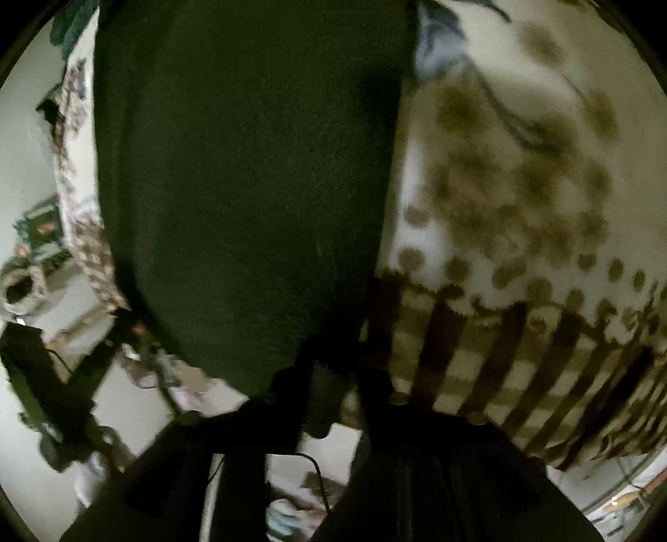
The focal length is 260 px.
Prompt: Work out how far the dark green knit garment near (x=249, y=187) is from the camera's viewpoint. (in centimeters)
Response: 14.0 cm

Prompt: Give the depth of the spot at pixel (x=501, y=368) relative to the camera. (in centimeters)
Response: 13.3 cm

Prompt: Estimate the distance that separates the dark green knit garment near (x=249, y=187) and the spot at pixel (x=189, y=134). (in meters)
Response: 0.074 m

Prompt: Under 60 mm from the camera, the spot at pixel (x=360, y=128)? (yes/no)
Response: no

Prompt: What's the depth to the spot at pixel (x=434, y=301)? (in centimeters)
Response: 13.4 cm

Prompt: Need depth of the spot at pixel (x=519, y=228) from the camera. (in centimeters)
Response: 9.9 cm

